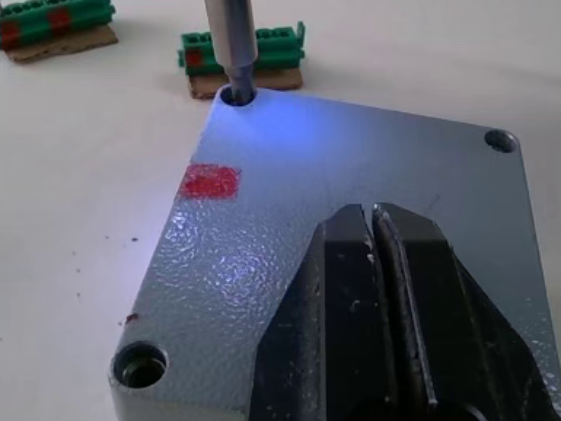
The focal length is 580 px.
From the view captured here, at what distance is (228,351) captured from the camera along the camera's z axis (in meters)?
0.093

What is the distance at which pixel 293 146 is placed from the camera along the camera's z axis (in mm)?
125

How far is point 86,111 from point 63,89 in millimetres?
16

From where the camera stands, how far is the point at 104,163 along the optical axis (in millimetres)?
194

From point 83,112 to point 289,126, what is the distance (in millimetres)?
110

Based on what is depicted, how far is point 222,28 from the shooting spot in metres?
0.117

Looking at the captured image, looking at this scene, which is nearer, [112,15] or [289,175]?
[289,175]

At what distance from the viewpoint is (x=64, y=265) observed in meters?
0.168

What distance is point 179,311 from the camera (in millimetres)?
98

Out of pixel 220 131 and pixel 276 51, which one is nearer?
pixel 220 131

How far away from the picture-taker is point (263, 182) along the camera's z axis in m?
0.118

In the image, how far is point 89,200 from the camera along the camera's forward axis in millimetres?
184

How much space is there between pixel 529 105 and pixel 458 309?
0.195m

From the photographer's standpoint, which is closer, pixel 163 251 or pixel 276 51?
pixel 163 251

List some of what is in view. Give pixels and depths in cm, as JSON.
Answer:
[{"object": "lid", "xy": [343, 159], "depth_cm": 12.3}]

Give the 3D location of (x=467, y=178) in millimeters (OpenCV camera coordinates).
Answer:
(40, -7, 121)

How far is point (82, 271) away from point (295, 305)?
10.4cm

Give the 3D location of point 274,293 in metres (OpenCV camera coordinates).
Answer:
(-0.001, 0.014, 0.100)
